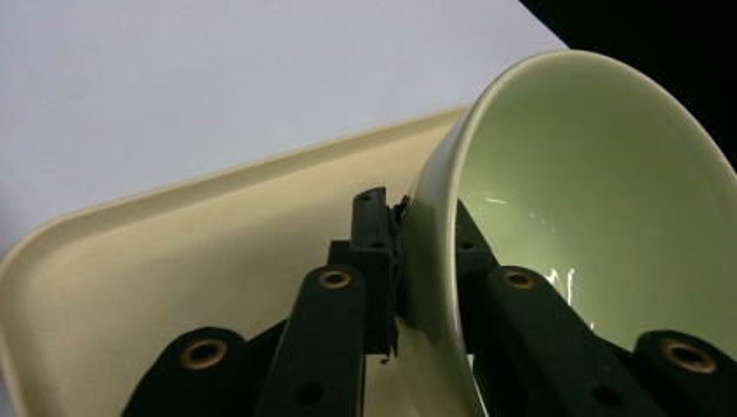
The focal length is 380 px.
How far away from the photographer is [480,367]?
0.236ft

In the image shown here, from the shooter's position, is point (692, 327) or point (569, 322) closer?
point (569, 322)

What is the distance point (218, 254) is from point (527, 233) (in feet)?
0.489

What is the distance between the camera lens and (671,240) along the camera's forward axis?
0.158 m

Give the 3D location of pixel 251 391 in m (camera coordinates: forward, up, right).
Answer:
(0.062, -0.030, -0.019)

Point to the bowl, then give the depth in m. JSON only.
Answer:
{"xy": [591, 200], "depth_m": 0.174}

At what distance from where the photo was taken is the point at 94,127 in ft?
0.651

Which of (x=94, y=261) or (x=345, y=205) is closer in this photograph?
(x=94, y=261)

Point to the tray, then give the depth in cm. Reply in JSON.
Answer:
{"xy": [174, 252], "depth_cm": 17.5}

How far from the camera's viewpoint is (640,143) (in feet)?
0.499

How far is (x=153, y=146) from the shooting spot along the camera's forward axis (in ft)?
0.672

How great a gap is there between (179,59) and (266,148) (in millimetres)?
88

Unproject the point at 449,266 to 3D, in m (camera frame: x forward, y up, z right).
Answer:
(0.074, -0.011, 0.016)

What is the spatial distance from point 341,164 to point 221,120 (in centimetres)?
7.8

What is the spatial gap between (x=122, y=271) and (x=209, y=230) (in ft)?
0.133

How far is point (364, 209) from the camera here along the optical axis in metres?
0.100

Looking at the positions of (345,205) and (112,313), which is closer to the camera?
(112,313)

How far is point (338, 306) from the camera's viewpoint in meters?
0.066

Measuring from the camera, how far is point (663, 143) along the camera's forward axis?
0.147 meters
